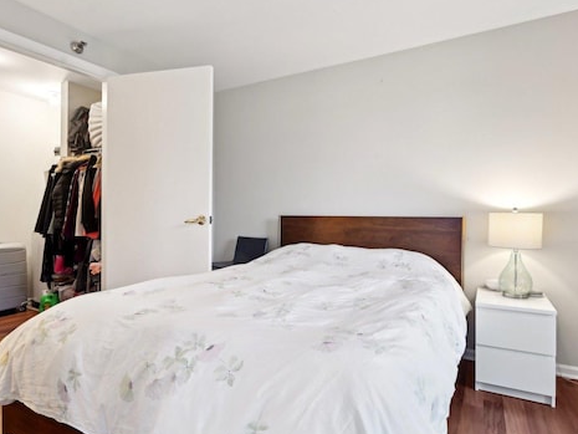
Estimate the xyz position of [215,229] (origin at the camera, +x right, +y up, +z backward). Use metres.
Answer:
(-0.73, -0.13, -3.70)

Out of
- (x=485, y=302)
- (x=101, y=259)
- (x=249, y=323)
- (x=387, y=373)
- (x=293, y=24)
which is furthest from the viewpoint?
(x=101, y=259)

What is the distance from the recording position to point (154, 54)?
2941 mm

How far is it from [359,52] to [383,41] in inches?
8.9

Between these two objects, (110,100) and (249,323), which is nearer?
(249,323)

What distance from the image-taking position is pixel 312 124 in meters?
3.10

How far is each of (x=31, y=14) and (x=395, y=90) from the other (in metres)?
2.47

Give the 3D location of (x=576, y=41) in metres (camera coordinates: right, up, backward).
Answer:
(1.80, 1.09, -2.12)

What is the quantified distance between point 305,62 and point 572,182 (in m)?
2.12

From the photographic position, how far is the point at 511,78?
2306 millimetres

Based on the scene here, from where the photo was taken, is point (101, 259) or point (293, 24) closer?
point (293, 24)

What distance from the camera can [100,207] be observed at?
10.0 feet

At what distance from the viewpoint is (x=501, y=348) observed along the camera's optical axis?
6.37ft

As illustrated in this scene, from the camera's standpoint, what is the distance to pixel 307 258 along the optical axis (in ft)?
8.29

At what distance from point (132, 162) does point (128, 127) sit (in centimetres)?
25

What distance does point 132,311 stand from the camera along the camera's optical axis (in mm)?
1297

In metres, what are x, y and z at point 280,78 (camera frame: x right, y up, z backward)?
(-0.07, 1.25, -3.28)

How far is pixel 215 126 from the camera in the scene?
3731mm

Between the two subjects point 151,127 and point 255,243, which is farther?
point 255,243

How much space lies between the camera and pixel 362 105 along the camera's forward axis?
2.86 m

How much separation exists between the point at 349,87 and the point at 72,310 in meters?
2.46

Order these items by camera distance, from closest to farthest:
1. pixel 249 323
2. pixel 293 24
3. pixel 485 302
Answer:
pixel 249 323
pixel 485 302
pixel 293 24

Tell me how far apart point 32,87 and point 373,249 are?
3806mm
